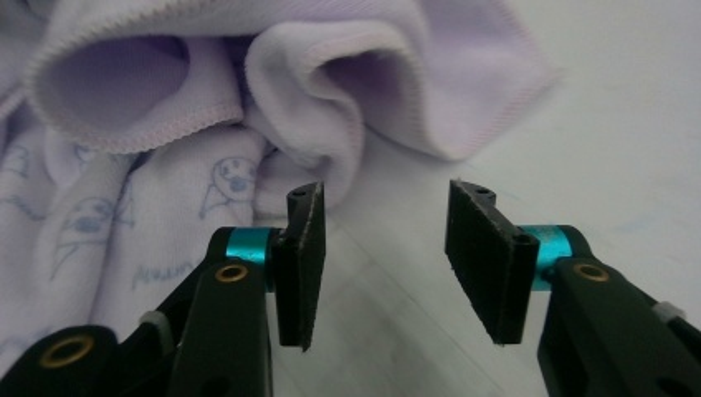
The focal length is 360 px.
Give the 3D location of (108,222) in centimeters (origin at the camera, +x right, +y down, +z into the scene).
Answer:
(-10.0, 1.0, 14.8)

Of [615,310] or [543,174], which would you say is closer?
[615,310]

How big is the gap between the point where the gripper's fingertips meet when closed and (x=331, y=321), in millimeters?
42

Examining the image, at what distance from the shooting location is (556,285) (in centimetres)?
6.7

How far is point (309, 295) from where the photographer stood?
0.257 feet

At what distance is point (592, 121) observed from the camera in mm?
162

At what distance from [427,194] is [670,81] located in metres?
0.134

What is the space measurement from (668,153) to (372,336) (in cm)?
14.7

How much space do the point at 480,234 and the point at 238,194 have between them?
0.098 meters

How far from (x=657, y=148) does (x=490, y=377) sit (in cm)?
12.4

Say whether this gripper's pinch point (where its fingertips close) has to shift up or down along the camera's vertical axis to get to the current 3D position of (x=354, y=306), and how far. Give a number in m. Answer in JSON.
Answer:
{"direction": "down", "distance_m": 0.032}

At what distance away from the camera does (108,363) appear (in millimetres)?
50

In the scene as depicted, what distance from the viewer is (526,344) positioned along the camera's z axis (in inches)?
4.71

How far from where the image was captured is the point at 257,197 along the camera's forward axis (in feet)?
0.520

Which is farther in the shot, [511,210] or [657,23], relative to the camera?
[657,23]

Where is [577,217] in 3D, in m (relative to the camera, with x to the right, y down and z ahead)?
(0.089, 0.008, 0.140)

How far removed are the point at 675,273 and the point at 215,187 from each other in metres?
0.175

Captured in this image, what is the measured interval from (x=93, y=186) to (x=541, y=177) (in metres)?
0.189

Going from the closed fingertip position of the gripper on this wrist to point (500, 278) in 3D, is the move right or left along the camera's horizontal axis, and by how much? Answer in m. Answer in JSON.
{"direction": "right", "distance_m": 0.022}

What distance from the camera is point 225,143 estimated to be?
0.514ft

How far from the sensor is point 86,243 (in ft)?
0.458

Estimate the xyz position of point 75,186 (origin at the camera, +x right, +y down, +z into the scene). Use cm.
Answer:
(-11.9, -0.5, 15.5)

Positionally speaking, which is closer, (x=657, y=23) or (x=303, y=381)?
(x=303, y=381)

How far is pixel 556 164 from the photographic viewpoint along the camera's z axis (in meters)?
0.152

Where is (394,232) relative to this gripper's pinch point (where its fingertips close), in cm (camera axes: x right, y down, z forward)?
(0.9, 0.7, 2.9)

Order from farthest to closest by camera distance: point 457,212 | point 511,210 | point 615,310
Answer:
point 511,210
point 457,212
point 615,310

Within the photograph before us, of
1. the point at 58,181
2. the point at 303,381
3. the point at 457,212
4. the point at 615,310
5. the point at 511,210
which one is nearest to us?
the point at 615,310
